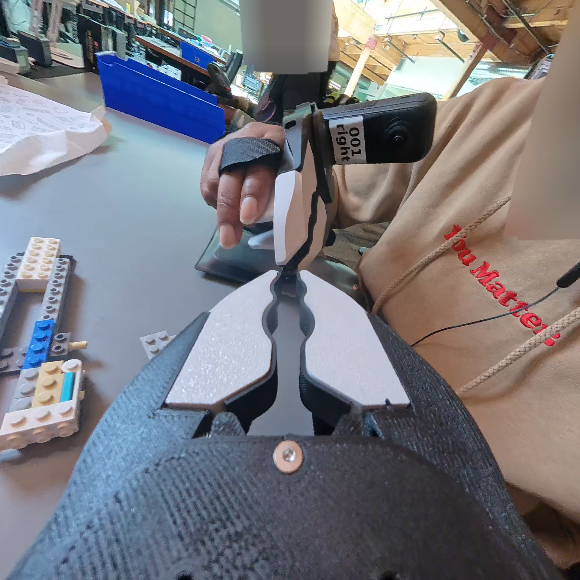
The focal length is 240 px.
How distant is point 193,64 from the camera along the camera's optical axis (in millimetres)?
2067

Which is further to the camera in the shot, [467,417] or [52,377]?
[52,377]

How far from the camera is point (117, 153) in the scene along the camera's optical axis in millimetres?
377

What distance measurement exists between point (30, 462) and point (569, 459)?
30.2cm

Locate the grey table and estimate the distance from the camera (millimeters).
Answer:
(125, 204), 290 millimeters

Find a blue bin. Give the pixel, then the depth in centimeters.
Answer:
(156,94), 59.8 centimeters

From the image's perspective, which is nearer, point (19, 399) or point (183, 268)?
point (19, 399)

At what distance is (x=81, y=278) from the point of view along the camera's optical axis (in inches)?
7.67

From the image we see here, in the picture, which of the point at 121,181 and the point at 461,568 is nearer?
the point at 461,568

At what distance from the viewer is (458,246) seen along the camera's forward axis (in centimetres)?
23.5

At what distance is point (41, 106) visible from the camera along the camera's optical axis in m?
0.365

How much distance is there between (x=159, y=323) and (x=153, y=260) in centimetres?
7.9

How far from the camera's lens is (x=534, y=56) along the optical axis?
4.214 m

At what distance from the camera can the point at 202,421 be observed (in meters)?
0.060

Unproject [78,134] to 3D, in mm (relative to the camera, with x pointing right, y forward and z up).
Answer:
(-283, 325, 208)

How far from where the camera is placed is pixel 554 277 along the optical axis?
183mm

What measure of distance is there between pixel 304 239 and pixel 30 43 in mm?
1014

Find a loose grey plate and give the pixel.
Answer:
(155, 343)

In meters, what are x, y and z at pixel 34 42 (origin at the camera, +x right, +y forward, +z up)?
(-0.648, 0.618, 0.630)

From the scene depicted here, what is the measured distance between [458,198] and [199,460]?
304 mm
